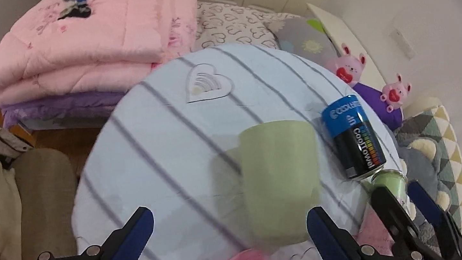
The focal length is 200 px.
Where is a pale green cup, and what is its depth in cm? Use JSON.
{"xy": [278, 181], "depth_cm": 15.7}
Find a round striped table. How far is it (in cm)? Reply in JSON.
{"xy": [156, 147], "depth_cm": 19.9}
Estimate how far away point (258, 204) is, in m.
0.16
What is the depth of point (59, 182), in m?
0.36
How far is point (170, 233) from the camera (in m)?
0.17
